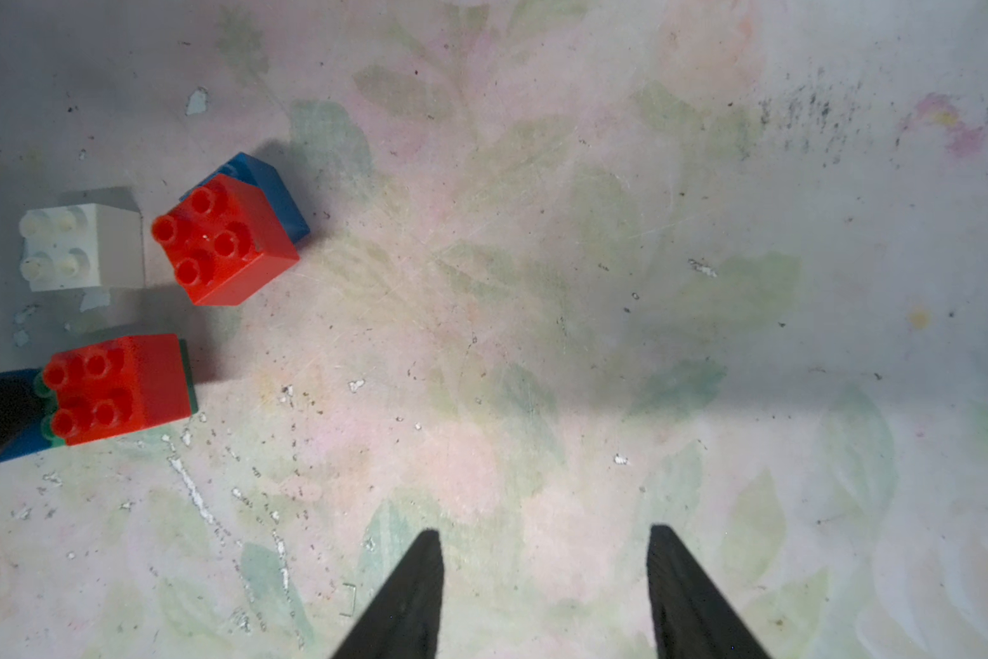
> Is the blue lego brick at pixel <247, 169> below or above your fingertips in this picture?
above
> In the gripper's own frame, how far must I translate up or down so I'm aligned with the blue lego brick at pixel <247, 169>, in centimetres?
5.4 cm up
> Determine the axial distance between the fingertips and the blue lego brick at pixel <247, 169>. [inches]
4.3 in
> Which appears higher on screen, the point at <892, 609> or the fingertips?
the fingertips
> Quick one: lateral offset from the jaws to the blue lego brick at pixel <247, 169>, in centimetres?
11.4 cm left
